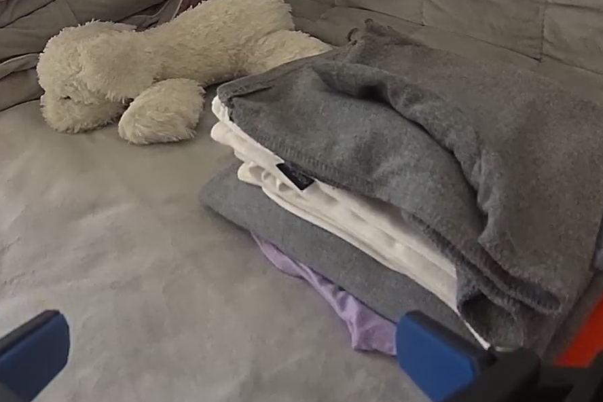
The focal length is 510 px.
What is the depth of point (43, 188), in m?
0.43
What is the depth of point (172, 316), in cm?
29.4
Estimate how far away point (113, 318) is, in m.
0.30
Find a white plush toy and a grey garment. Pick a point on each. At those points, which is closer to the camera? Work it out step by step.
White plush toy: pixel (92, 67), depth ≈ 47.7 cm
Grey garment: pixel (477, 174), depth ≈ 19.6 cm
Depths: 19.6 < 47.7
Closer to the camera: grey garment
